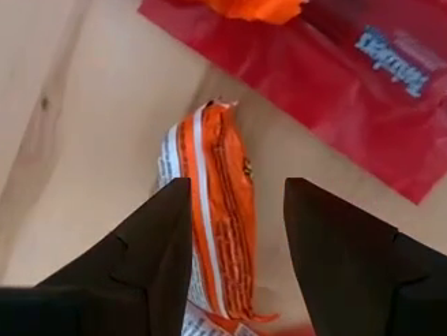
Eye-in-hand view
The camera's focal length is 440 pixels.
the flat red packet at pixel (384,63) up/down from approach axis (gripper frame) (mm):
26 up
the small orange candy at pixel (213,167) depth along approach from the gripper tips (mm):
25
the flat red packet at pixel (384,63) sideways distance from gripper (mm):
47 to the right
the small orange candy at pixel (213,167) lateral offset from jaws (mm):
5 to the left
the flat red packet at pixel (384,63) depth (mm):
134
